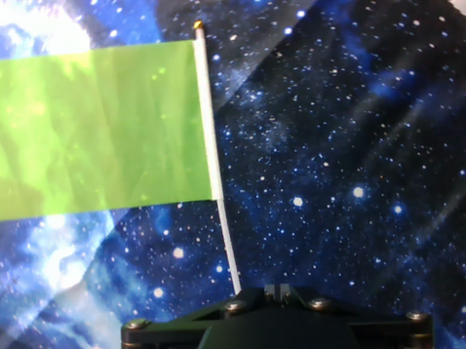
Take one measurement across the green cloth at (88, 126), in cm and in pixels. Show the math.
Physical size ≈ 13.6 cm
Endpoints: (81, 54), (98, 210)
Size in pixels = √((98 - 81)² + (210 - 54)²) = 157 px
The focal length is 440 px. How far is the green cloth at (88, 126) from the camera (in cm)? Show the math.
Depth = focal length · physical size / size in pixels = 440 · 13.6 / 157 = 38.1 cm
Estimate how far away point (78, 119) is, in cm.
38.3
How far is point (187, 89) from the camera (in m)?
0.382
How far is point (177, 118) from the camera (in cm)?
38.3
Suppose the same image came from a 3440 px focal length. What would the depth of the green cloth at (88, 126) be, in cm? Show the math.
Depth = focal length · physical size / size in pixels = 3440 · 13.6 / 157 = 298.0 cm
